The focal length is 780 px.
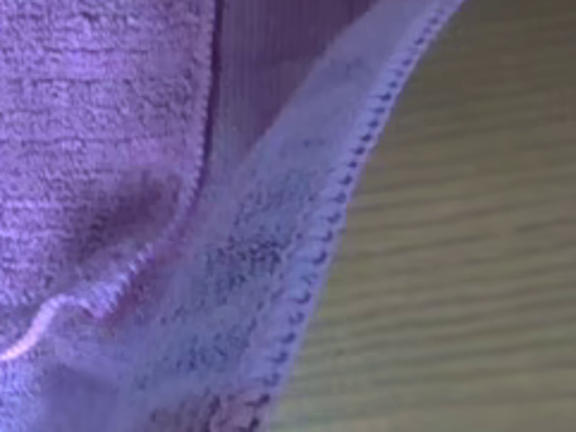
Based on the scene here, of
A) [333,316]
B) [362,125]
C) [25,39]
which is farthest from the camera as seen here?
[333,316]

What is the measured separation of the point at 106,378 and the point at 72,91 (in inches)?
2.83

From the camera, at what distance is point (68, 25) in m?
0.18

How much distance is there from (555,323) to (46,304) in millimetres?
130

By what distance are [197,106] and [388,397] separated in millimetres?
91

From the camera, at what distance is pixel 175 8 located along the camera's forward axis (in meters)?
0.19

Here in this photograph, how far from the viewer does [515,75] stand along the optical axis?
0.21m

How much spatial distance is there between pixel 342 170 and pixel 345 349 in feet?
0.38

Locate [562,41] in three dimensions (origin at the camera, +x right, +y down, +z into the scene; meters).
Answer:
(0.064, -0.042, 0.208)

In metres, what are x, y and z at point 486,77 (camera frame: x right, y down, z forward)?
(0.046, -0.034, 0.206)

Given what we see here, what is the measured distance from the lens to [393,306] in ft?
0.69

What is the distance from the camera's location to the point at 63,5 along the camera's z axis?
18.1cm

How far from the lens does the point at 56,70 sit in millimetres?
183

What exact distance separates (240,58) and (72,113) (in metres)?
0.04

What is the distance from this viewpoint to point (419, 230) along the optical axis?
20.8 centimetres

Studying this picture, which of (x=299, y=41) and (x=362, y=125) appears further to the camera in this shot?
(x=299, y=41)

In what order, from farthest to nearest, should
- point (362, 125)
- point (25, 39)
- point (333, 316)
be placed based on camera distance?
point (333, 316) > point (25, 39) > point (362, 125)

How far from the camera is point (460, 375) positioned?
0.21 m

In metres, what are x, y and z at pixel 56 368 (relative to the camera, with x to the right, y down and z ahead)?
(-0.059, 0.039, 0.190)

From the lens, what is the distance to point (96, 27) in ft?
0.60

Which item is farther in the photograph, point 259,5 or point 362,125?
point 259,5
